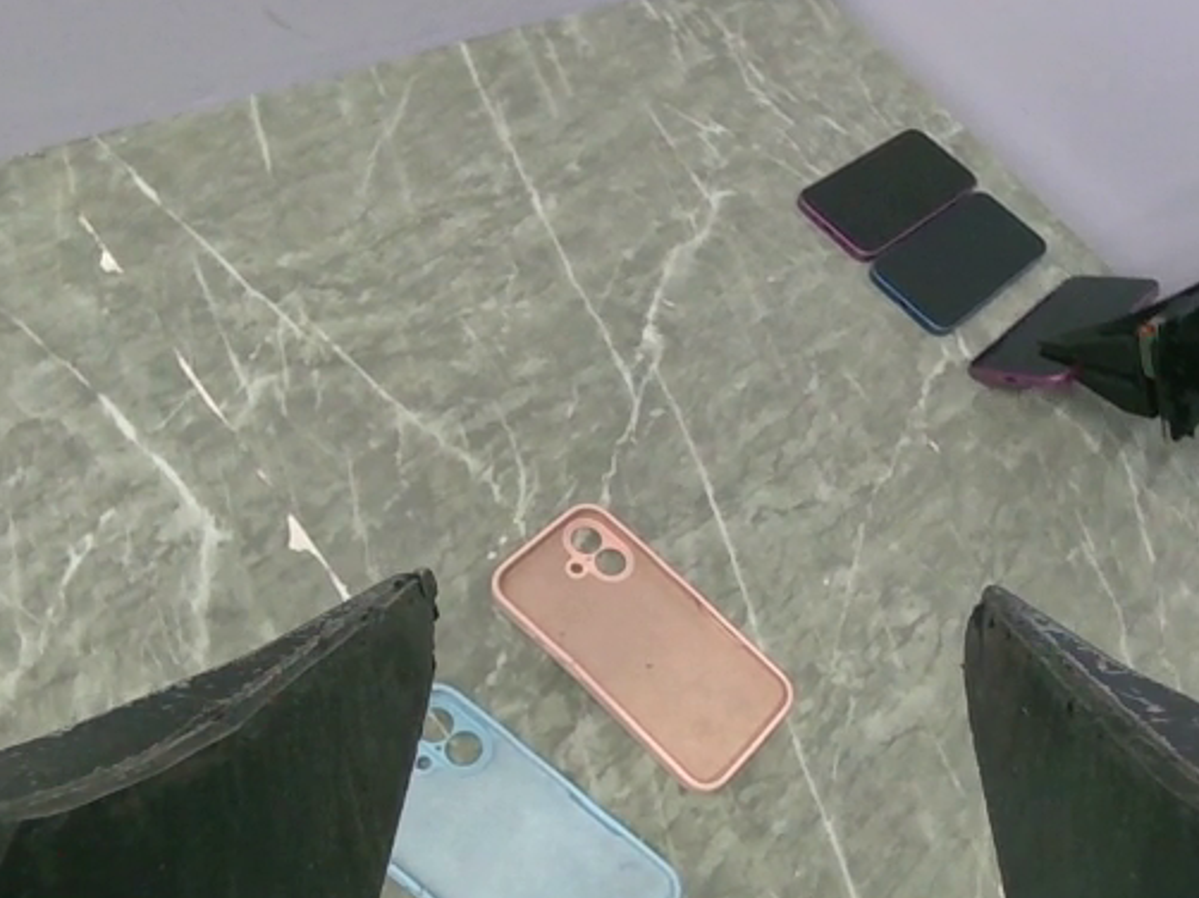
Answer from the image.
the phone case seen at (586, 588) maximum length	15 centimeters
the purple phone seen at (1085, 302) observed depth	70 centimeters
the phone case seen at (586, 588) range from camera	52 centimeters
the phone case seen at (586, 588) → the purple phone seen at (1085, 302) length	40 centimeters
